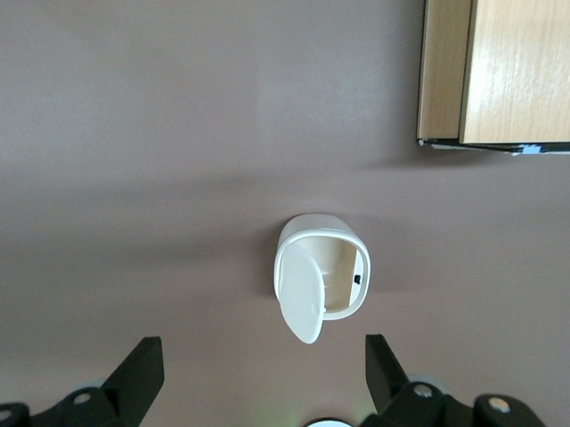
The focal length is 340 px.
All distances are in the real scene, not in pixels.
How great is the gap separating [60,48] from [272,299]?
0.541 metres

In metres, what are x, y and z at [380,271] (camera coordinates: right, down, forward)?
(0.167, 0.105, 0.623)

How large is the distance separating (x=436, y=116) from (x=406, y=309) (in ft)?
1.142

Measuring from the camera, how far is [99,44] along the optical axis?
20.90 inches

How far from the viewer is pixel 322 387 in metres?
0.683

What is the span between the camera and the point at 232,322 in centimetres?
64.8

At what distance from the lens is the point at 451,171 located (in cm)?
57.9

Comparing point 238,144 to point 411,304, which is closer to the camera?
point 238,144

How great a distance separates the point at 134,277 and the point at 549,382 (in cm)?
83.6

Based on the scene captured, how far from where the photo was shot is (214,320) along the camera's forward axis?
64.7 cm

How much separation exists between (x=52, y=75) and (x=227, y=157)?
0.996 ft

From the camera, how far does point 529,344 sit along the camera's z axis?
659mm

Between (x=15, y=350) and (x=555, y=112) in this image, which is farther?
(x=15, y=350)

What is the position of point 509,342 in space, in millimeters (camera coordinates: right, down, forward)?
(428, 250, 659)

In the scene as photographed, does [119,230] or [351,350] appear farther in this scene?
[351,350]

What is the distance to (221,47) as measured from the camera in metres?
0.532

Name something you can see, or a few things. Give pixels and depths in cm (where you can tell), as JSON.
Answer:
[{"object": "lid", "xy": [301, 299], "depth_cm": 43.8}, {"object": "trash can", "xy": [335, 245]}]

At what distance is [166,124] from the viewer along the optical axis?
0.560 m
